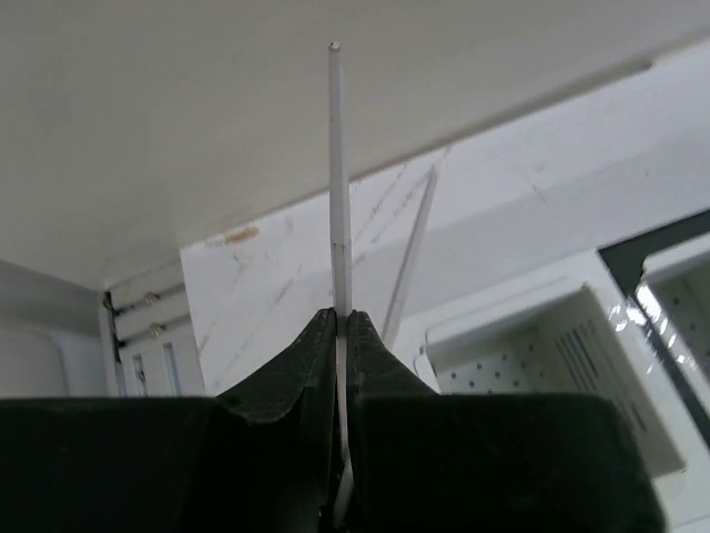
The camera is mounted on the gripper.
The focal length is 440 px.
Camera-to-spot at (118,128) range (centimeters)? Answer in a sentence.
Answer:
The distance between the lens and the spot at (118,128) is 23.6 cm.
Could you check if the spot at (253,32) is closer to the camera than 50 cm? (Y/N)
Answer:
Y
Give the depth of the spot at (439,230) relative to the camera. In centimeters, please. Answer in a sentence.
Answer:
The spot at (439,230) sits 33.8 cm from the camera.
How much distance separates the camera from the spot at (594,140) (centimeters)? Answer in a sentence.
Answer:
Seen from the camera, the spot at (594,140) lies at a depth of 33.7 cm.
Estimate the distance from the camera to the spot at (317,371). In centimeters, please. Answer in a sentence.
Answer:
The z-distance from the camera to the spot at (317,371) is 10.2 cm.
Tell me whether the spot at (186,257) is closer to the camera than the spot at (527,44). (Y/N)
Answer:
N
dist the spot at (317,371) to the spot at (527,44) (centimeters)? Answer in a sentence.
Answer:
The estimated distance from the spot at (527,44) to the spot at (317,371) is 28.1 cm.
